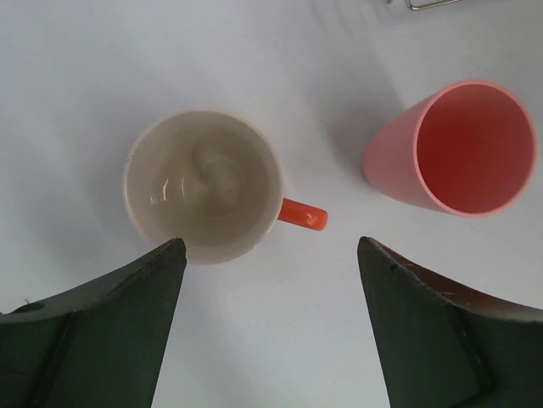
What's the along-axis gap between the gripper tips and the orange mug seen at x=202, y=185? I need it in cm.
10.1
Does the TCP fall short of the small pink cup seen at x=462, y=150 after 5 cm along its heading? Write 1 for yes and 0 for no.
1
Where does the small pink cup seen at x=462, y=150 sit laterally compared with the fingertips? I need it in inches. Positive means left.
-5.5
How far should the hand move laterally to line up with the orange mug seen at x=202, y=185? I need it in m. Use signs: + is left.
+0.056
